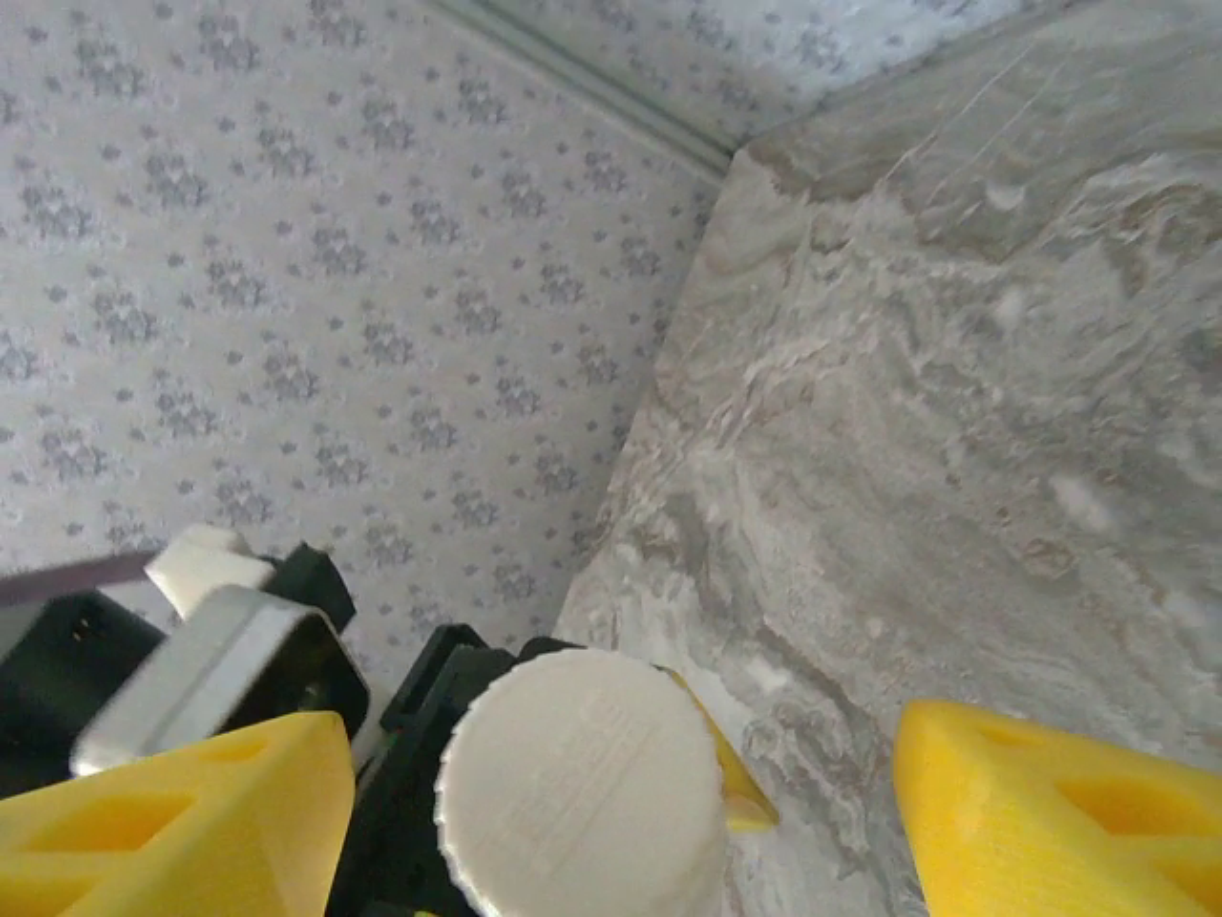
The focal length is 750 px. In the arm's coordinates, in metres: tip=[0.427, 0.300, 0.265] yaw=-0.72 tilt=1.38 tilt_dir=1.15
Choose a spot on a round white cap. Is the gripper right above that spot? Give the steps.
Round white cap: pixel (579, 782)
Going straight down, the gripper lands: right of the picture
Gap right in the picture ≈ -0.017 m
Gap up in the picture ≈ 0.001 m
Picture right, in the arm's axes = (cos(yaw), sin(yaw)) = (cos(-0.72), sin(-0.72)) = (0.752, -0.659)
Picture up, in the arm's axes = (-sin(yaw), cos(yaw)) = (0.659, 0.752)
Move = gap right × picture right + gap up × picture up = -0.017 × (0.752, -0.659) + 0.001 × (0.659, 0.752) = (-0.012, 0.012) m
Goal = tip + move = (0.427, 0.300) + (-0.012, 0.012) = (0.415, 0.312) m
Length of the move = √((-0.012)² + 0.012²) = 0.017 m
Lined up (within 0.02 m)? 0.017 < 0.02, so yes
